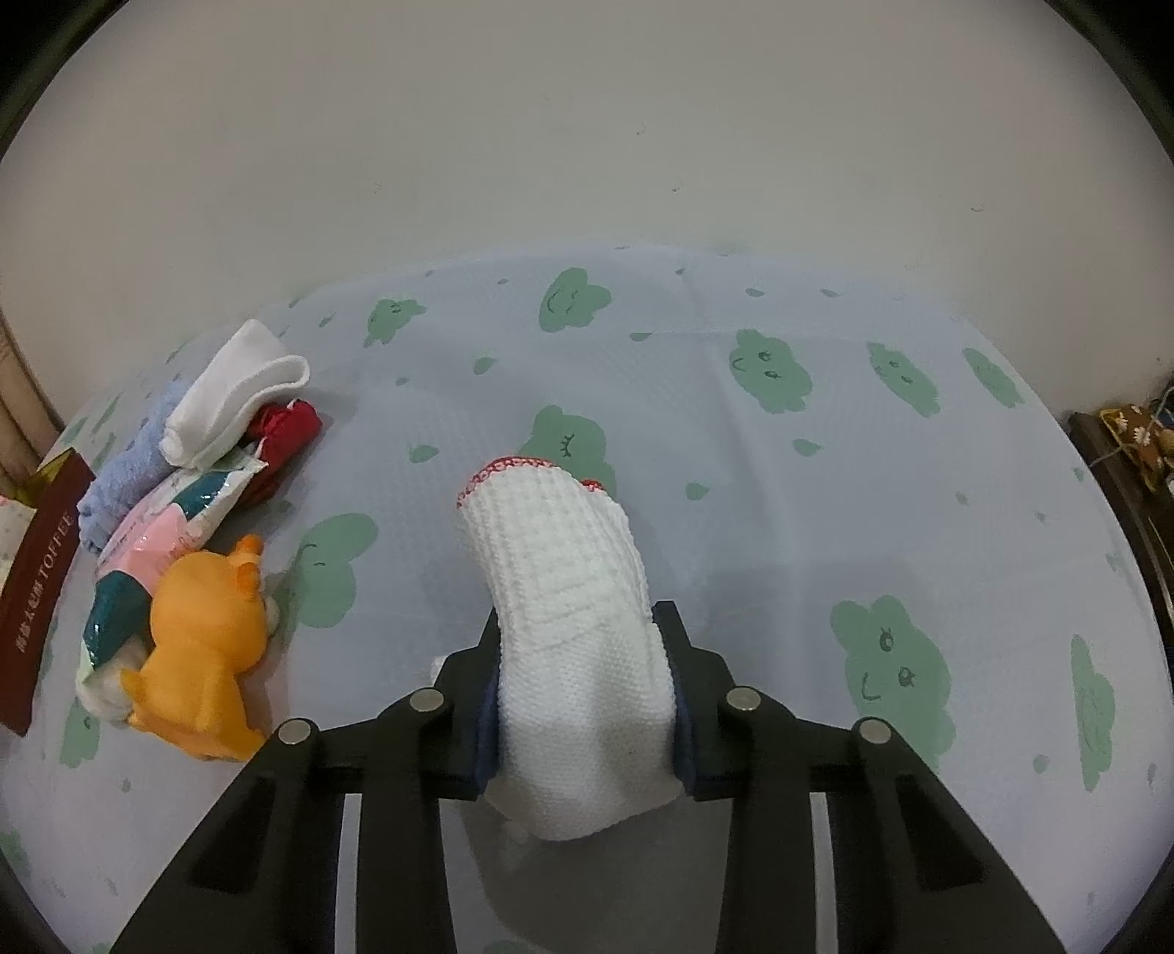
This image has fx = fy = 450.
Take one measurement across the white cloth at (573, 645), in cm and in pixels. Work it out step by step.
Actual size ≈ 3.3 cm
Opposite edges: (501, 652), (660, 637)
Size in pixels = √((660 − 501)² + (652 − 637)²) = 160 px
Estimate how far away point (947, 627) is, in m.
0.11
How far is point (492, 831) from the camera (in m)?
0.09
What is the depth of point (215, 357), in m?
0.14
